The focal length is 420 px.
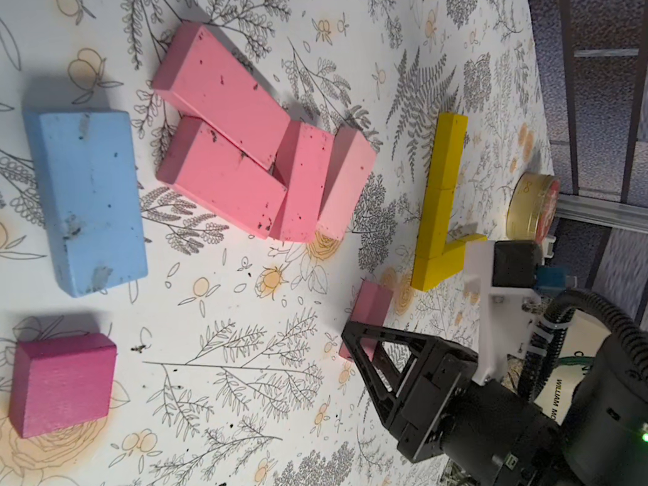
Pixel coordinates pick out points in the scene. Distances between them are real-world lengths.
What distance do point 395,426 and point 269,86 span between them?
0.201 meters

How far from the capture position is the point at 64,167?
5.61 inches

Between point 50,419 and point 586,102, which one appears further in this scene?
point 586,102

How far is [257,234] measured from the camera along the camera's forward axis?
214 mm

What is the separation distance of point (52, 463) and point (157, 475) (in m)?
0.057

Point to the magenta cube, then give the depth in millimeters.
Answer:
(63, 384), 157 millimeters

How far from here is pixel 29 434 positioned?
0.152 meters

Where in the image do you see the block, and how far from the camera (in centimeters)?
(372, 301), 33.0 centimeters

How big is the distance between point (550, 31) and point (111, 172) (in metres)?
0.567

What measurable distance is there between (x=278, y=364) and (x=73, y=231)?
15.8cm

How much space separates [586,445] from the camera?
0.188m

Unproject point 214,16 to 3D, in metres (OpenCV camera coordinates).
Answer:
(-0.047, -0.090, 0.187)

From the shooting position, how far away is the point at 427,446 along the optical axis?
252 millimetres

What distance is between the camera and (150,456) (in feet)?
0.696

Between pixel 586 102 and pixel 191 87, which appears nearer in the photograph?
pixel 191 87

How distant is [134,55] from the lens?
0.166 metres

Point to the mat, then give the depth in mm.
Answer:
[224,426], 249 mm

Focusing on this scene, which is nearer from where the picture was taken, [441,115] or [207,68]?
[207,68]

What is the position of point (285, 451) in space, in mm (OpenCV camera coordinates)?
(-28, 143, 303)

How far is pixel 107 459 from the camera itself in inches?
7.65
